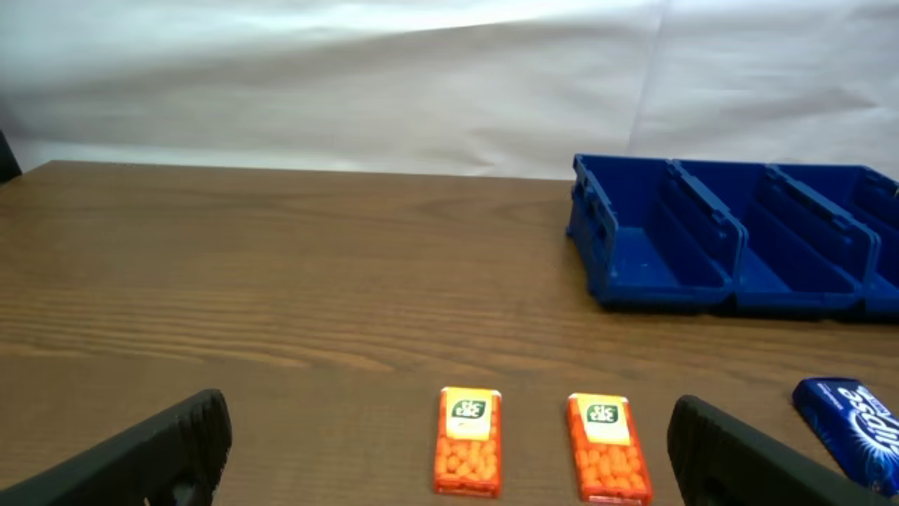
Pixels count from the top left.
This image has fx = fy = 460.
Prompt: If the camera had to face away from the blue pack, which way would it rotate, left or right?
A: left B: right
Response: A

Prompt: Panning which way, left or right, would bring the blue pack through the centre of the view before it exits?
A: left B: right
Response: B

